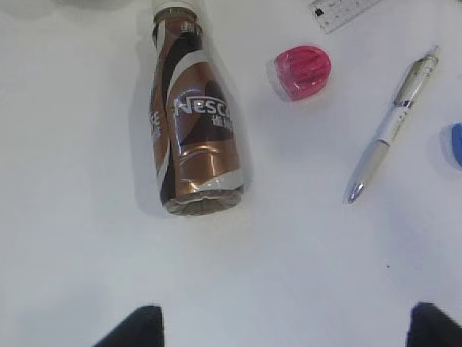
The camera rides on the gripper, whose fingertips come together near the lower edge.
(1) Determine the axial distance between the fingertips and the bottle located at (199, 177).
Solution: 208 mm in the pointing direction.
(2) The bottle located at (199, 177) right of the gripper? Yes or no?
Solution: No.
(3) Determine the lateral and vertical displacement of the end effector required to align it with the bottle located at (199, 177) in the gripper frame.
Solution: You'd move 55 mm to the left and 24 mm down.
